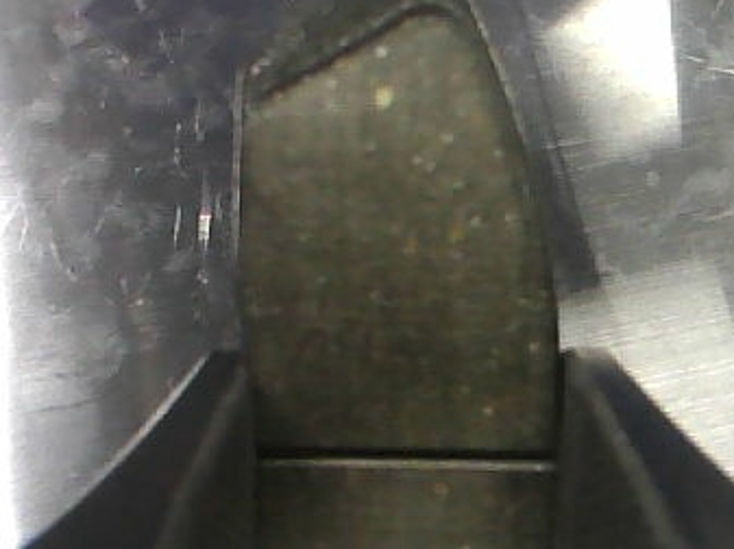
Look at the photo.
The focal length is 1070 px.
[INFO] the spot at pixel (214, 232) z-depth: 263 millimetres
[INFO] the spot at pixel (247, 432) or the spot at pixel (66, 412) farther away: the spot at pixel (66, 412)
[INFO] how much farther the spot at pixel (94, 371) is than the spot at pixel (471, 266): 139 millimetres
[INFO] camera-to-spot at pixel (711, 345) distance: 265 millimetres
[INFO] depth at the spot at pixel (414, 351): 118 millimetres
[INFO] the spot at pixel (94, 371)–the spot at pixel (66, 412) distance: 11 millimetres
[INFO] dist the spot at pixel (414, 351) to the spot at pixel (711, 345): 167 millimetres
